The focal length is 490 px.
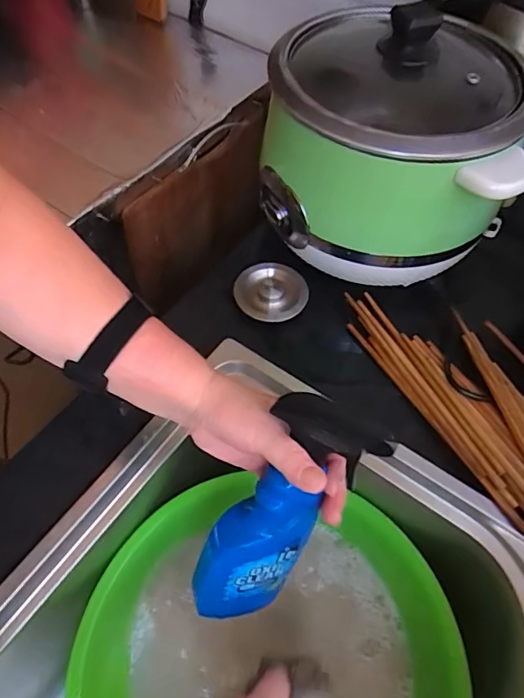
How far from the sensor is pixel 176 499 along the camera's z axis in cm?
51.8

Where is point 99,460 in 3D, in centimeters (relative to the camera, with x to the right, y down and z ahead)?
(-15.8, 10.8, 48.4)

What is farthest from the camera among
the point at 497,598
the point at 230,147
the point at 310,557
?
the point at 230,147

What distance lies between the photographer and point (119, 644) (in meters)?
0.49

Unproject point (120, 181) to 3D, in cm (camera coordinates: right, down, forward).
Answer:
(-19.1, -22.7, 66.0)

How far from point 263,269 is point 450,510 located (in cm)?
32.3

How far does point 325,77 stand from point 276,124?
0.08 m

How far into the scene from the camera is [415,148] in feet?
1.35

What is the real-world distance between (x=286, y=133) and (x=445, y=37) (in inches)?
7.35

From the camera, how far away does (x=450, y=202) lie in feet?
1.72

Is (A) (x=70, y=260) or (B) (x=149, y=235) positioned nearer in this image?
(A) (x=70, y=260)

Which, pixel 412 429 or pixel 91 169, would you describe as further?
pixel 91 169

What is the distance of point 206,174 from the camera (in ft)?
2.47

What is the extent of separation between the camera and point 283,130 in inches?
19.61

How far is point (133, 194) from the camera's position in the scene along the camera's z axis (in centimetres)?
68.9

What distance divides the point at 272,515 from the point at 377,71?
0.43 meters

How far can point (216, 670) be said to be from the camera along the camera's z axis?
51.4 centimetres

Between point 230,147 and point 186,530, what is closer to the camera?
point 186,530

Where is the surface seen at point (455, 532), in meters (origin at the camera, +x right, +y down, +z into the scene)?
(0.179, 0.169, 0.464)

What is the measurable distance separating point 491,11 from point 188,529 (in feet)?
2.11

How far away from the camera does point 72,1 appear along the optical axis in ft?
2.91

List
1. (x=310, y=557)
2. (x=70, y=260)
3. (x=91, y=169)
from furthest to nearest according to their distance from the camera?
(x=91, y=169) > (x=310, y=557) > (x=70, y=260)

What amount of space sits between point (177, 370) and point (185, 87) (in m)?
0.61
